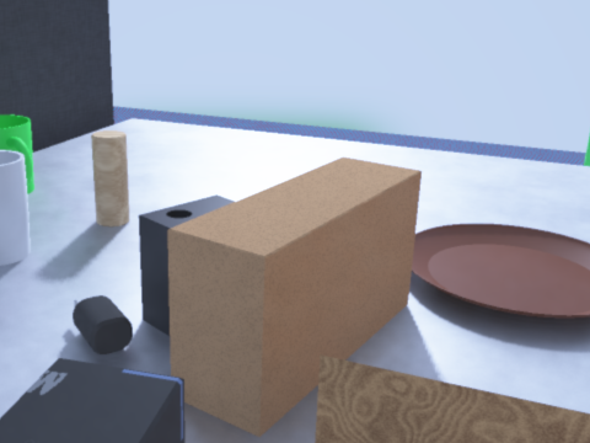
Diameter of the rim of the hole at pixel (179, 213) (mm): 17 millimetres
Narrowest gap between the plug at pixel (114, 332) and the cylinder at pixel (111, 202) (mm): 173 millimetres
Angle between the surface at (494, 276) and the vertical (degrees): 90 degrees
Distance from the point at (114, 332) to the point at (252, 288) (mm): 131 millimetres
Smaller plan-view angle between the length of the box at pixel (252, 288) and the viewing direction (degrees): 31 degrees
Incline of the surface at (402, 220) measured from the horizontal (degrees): 90 degrees
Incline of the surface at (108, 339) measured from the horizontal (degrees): 90 degrees
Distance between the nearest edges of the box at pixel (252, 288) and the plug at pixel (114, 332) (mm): 54 millimetres
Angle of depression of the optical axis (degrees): 20 degrees
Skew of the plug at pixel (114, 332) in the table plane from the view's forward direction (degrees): 36 degrees
